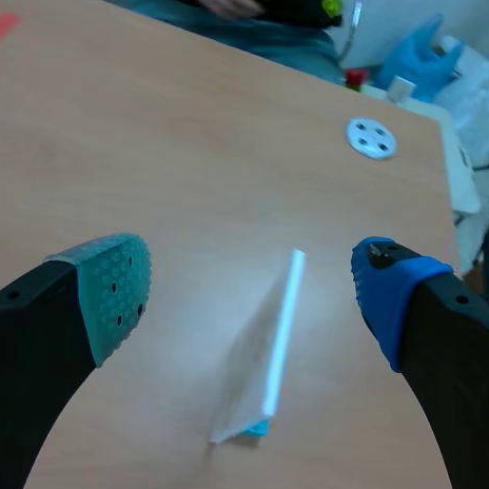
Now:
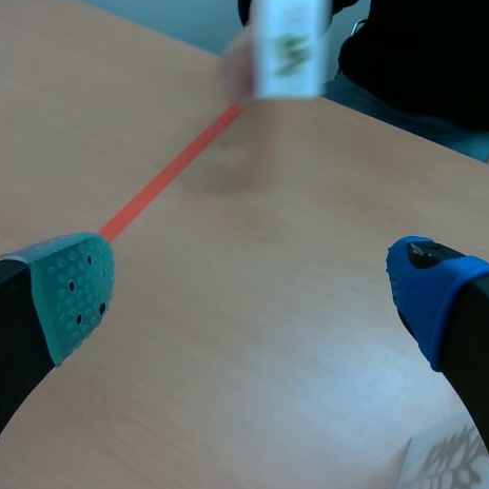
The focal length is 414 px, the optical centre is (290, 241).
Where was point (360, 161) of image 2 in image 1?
[168, 73]
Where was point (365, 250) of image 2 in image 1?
[178, 164]
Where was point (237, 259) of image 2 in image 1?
[27, 191]
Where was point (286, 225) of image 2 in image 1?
[84, 147]
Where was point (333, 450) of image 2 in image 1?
[159, 363]
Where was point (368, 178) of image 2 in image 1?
[177, 91]
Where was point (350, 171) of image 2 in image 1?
[156, 84]
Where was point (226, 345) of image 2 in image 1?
hidden
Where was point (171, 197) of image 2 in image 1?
out of view
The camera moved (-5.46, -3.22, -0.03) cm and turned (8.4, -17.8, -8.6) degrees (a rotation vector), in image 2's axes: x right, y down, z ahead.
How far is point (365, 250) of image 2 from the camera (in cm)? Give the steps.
Match in image 1: (178, 164)
Lens distortion: small
Corrected for the turn = (178, 164) rotated by (-8.4, 17.8, 8.6) degrees = (317, 222)
Shift in x = 317 - 365 = -48 px
Pixels from centre = 317 - 290 = 27 px
Depth = (focal length · move right - pixels from centre · move ahead) / shift = (414 · (-5.46) - 27 · (-0.03)) / (-48) = (-2260.44 - (-0.81)) / (-48) = -2259.63 / (-48) = 47.1 cm
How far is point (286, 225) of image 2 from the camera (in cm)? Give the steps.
Match in image 1: (84, 147)
Lens distortion: small
Corrected for the turn = (84, 147) rotated by (-8.4, 17.8, 8.6) degrees = (239, 198)
Shift in x = 239 - 286 = -47 px
Pixels from centre = 239 - 290 = -51 px
Depth = (focal length · move right - pixels from centre · move ahead) / shift = (414 · (-5.46) - (-51) · (-0.03)) / (-47) = (-2260.44 - 1.53) / (-47) = -2261.97 / (-47) = 48.1 cm
